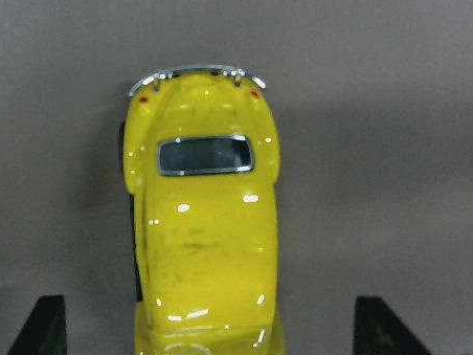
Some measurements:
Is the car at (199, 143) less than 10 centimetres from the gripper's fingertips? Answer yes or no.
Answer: Yes
